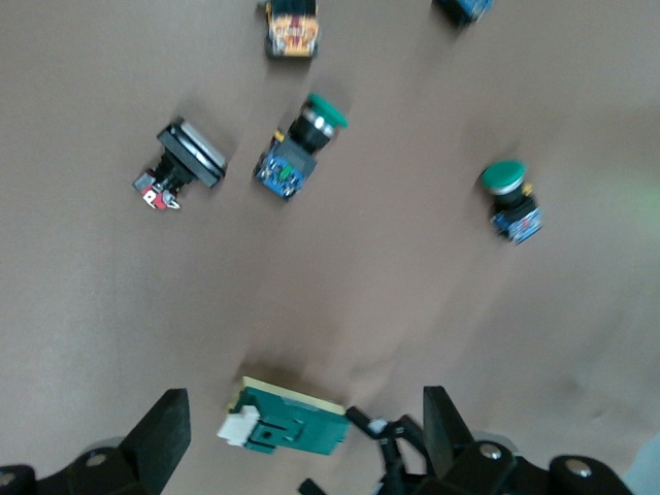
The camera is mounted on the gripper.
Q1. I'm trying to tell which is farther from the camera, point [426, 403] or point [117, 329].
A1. point [117, 329]

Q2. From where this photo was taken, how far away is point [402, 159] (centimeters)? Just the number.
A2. 35.5

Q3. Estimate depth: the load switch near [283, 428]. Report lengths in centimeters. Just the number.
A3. 37.0

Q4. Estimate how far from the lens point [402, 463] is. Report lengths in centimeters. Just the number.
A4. 36.7

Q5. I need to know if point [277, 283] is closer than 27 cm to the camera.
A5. Nope

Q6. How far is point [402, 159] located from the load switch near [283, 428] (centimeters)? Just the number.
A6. 27.0

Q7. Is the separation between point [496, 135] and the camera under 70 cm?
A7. Yep

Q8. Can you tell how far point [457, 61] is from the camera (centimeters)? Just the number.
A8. 33.8

